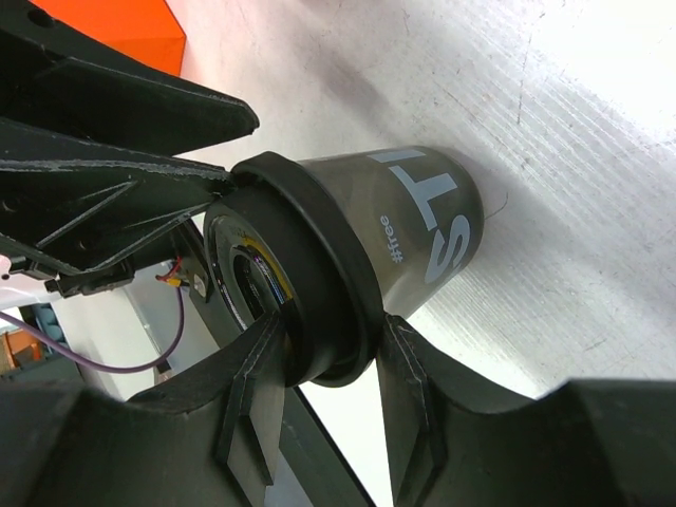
Tell me which of the surface at (570, 182) and the surface at (377, 409) sits nearer to the lens.
surface at (570, 182)
Using depth, how far is the surface at (570, 182) from the surface at (638, 250) (centimeters)? Digits only.
3.3
How far is the surface at (164, 227) from where the picture was taken (centimeters)? Digits only.
16.4
